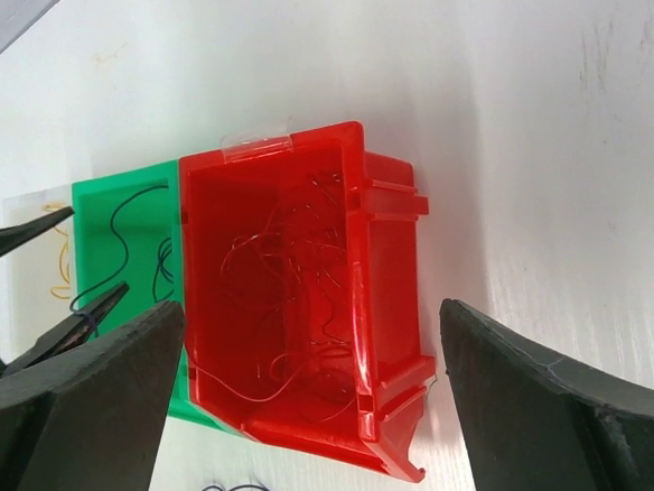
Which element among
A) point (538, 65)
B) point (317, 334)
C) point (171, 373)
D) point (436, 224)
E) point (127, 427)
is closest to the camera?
point (127, 427)

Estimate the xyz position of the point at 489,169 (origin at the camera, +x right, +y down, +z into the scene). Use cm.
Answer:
(8.5, -3.9, 25.5)

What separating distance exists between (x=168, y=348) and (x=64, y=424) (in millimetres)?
55

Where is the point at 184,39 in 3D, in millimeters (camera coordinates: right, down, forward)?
(-116, -166, 390)

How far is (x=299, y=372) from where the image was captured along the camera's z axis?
324 mm

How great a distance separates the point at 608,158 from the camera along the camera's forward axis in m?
0.225

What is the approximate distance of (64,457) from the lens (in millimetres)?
78

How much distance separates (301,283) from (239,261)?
1.88 inches

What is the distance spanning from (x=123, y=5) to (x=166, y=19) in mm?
68

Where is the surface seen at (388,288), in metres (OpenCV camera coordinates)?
(0.030, 0.021, 0.239)

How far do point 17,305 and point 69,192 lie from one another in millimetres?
305

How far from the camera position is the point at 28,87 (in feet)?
1.790

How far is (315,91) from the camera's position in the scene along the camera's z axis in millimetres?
317

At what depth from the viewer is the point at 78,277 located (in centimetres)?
34.3

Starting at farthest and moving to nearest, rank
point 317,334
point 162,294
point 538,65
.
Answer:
1. point 162,294
2. point 317,334
3. point 538,65

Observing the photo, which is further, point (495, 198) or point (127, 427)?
point (495, 198)

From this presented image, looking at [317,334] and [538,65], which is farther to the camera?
[317,334]

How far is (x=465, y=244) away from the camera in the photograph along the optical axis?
264 millimetres

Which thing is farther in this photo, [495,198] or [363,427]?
[495,198]

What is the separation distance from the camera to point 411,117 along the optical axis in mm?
279

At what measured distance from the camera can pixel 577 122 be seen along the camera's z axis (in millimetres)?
232

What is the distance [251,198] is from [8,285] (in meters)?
0.460

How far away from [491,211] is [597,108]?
6.7 cm
